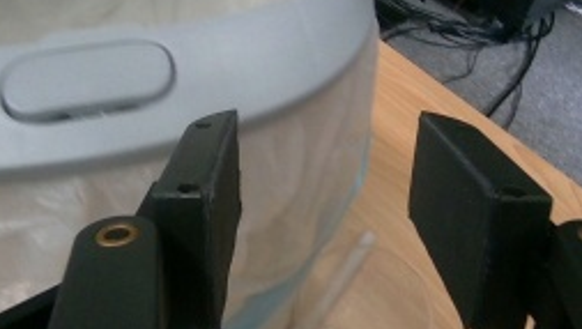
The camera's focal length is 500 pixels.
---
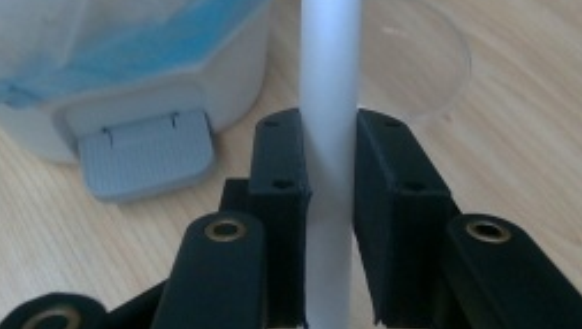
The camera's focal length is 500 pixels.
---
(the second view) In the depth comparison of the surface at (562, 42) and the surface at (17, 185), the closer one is the surface at (17, 185).
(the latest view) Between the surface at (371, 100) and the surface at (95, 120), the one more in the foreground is the surface at (95, 120).
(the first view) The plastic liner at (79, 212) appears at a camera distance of 4.9 inches.
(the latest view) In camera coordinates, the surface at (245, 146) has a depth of 11.7 inches.
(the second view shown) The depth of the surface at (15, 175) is 11.0 inches.
